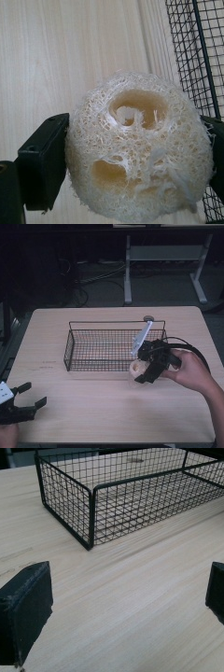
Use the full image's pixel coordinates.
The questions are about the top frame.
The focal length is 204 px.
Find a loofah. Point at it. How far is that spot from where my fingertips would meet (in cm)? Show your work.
Where the fingertips would meet: at (127, 123), depth ≈ 11.2 cm
Loofah: at (138, 150), depth ≈ 7.4 cm
Forward = object depth − fingertip depth = 7.4 − 11.2 = -3.8 cm
Right of the fingertips ≈ 0.1 cm
Down from the fingertips ≈ 0.8 cm
Distance = √(forward² + right² + down²) = √((-3.8)² + 0.1² + 0.8²) = 3.9 cm
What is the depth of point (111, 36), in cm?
26.4
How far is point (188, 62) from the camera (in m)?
0.260
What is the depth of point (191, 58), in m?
0.261
